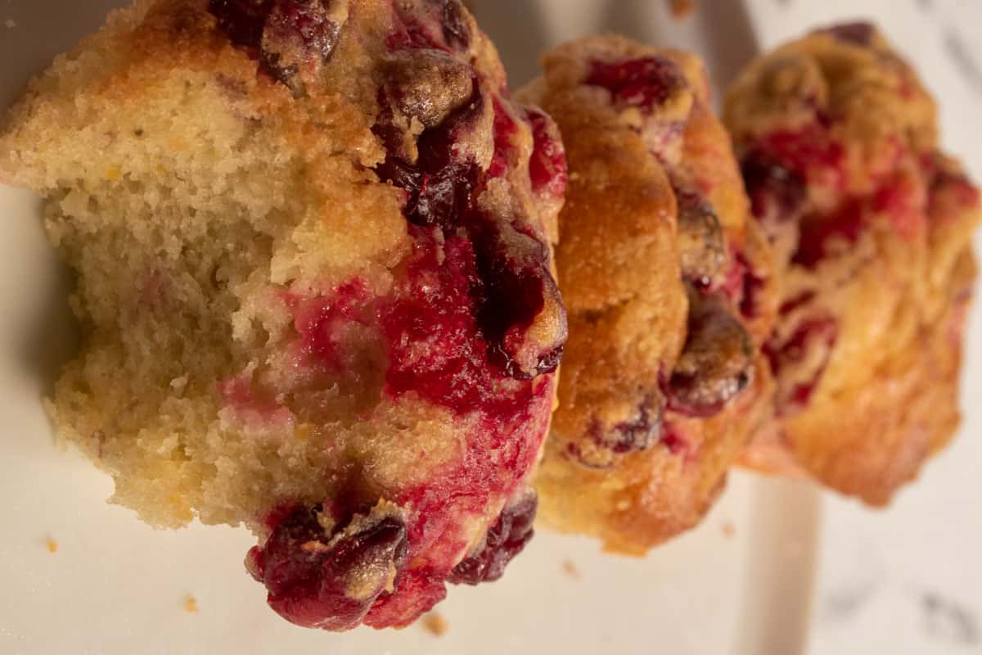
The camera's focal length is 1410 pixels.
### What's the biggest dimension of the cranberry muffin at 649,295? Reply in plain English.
I'd say 7.0 cm.

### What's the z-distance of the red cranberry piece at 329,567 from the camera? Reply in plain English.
15.1 cm from the camera.

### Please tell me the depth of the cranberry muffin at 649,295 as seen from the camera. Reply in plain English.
19.0 cm from the camera.

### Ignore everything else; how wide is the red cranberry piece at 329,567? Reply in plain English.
Looks like 1.6 cm.

